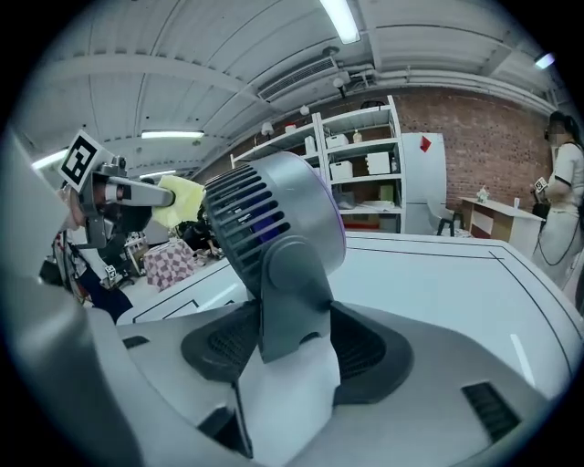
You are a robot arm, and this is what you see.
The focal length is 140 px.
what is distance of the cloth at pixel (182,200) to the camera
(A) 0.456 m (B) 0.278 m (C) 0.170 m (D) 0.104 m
(C) 0.170 m
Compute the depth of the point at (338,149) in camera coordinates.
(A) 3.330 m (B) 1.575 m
(B) 1.575 m
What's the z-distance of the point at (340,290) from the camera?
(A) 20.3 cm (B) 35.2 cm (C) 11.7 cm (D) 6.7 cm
(A) 20.3 cm
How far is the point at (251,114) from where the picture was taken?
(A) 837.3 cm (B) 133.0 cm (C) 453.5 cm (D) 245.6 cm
(D) 245.6 cm
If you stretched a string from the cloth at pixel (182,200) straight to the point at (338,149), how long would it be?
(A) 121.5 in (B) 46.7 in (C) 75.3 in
(C) 75.3 in
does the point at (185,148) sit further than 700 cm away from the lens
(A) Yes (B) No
(B) No
